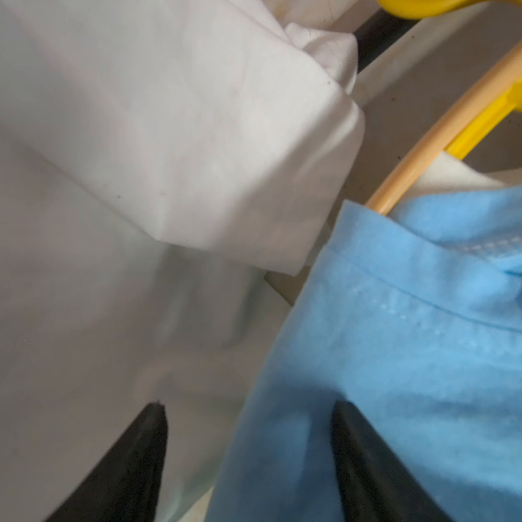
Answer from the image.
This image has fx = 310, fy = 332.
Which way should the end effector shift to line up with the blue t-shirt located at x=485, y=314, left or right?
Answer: Right
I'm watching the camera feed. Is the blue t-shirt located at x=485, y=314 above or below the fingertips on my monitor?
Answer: Above
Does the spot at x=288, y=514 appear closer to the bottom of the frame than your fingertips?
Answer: Yes
